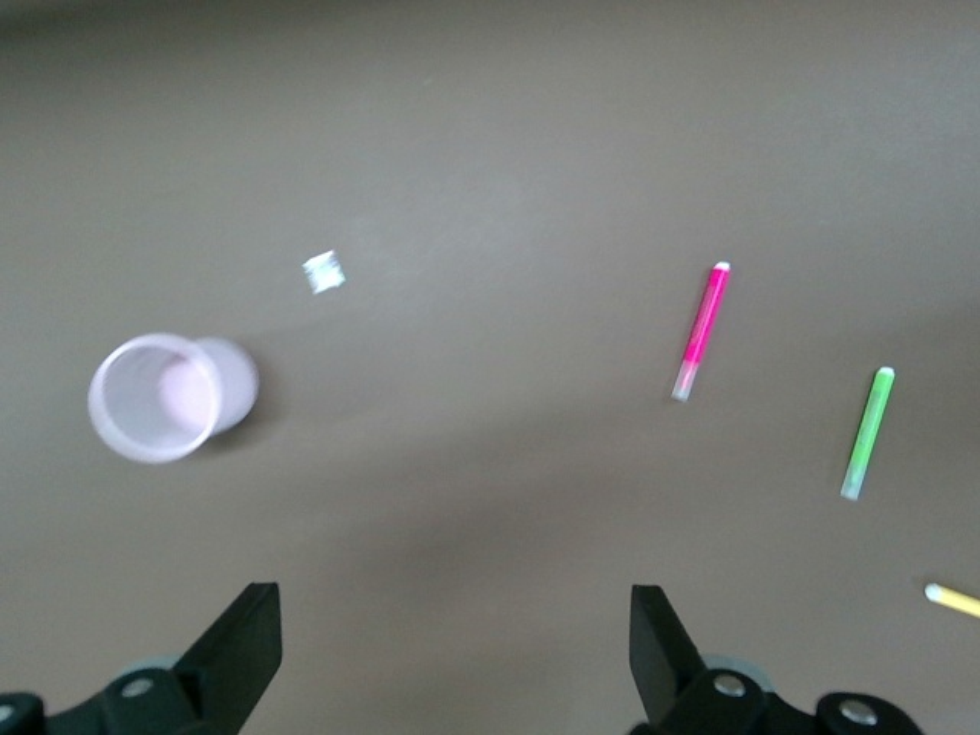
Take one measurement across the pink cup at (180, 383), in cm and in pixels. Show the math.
True size: about 12.6 cm
Edge pixels: (98, 435), (238, 347)
Size in pixels = sqrt((238 - 98)^2 + (435 - 347)^2) = 165 px
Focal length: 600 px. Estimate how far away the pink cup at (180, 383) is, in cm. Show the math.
Distance from the camera = focal length * true size / size in pixels = 600 * 12.6 / 165 = 45.8 cm
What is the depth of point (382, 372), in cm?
53.6
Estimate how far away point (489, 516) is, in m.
0.556
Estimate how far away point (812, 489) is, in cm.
57.9
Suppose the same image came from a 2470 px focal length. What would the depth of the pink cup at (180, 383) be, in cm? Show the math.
Distance from the camera = focal length * true size / size in pixels = 2470 * 12.6 / 165 = 188.6 cm
